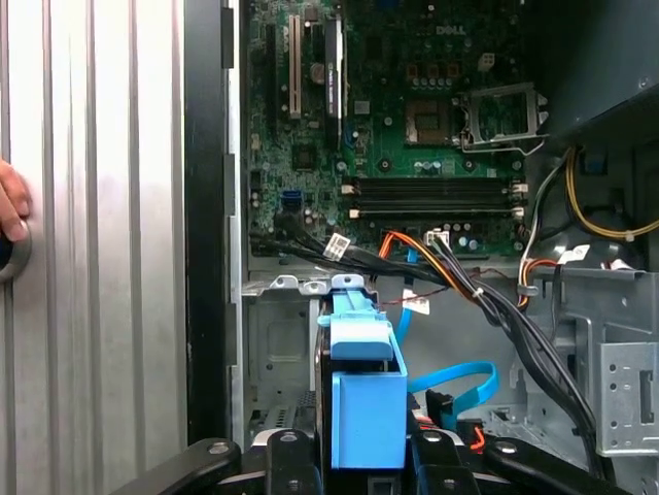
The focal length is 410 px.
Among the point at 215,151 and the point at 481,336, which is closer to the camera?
the point at 215,151

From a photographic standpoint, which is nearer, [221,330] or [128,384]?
[221,330]

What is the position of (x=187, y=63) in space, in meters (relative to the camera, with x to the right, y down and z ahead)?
(-0.070, -0.095, 0.203)

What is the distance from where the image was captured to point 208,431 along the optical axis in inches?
7.94

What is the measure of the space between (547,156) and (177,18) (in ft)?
1.217

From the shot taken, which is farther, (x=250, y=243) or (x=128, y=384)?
(x=128, y=384)

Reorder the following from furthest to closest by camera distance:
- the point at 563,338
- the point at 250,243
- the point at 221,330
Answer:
the point at 563,338, the point at 250,243, the point at 221,330

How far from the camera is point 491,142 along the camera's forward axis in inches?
13.94

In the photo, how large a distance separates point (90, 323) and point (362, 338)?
35.8 cm

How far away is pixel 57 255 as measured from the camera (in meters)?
0.378

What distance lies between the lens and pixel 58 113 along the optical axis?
0.380 m

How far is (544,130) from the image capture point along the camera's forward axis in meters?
0.337

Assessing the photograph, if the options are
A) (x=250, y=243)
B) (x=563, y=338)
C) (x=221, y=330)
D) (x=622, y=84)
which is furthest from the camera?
(x=563, y=338)

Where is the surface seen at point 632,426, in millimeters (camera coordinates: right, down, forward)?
(164, 93, 216)

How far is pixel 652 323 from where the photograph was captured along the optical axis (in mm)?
224

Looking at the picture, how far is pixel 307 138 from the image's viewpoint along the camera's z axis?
0.363 meters

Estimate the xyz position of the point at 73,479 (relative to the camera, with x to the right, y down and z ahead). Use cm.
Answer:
(-23.6, 21.1, 37.5)

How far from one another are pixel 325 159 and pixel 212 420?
0.237 meters

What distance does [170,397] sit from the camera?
1.241ft

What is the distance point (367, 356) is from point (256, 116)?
0.303 m

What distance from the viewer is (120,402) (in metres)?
0.377

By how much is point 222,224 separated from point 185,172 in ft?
0.104

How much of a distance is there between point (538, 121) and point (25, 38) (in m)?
0.472
